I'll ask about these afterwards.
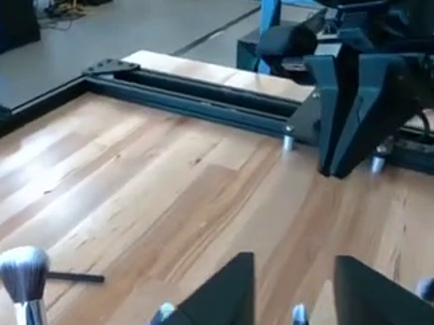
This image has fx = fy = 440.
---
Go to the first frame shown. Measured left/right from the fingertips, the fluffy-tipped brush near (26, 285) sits 11.9 cm left.
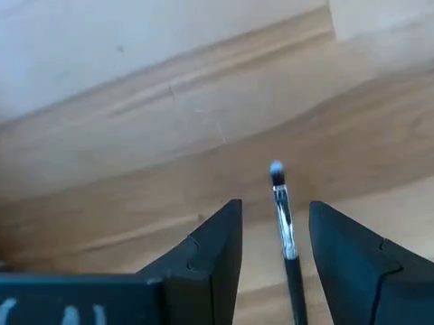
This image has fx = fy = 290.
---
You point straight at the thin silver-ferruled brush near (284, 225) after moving 0.2 cm right and 0.6 cm down.
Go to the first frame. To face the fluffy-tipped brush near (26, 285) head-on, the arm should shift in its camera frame down.
